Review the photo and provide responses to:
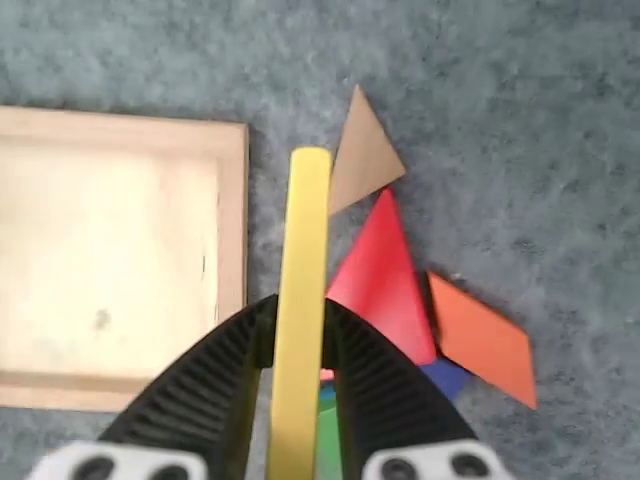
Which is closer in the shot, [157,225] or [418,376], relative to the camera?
[418,376]

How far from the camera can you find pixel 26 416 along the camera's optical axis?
20.8cm

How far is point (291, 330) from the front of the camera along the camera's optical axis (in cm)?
10.1

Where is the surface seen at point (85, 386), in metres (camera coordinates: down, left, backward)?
(0.063, 0.096, -0.190)

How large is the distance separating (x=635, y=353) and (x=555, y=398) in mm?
38

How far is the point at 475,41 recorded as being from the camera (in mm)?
152

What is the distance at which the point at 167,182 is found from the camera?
16.8cm

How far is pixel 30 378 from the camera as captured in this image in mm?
193

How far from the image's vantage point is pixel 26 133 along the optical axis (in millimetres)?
156

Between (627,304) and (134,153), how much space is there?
20.0 cm

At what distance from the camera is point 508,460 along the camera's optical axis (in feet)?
0.69

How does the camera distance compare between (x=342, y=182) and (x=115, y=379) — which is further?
(x=115, y=379)

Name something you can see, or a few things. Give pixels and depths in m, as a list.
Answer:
- orange parallelogram [482, 335]: 0.181 m
- tan triangle [362, 161]: 0.164 m
- red triangle [380, 281]: 0.173 m

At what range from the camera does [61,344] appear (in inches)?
7.50

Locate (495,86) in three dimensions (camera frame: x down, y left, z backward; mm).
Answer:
(-51, -62, -157)

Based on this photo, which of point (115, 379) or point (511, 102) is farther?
point (115, 379)

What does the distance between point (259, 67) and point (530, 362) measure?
155mm
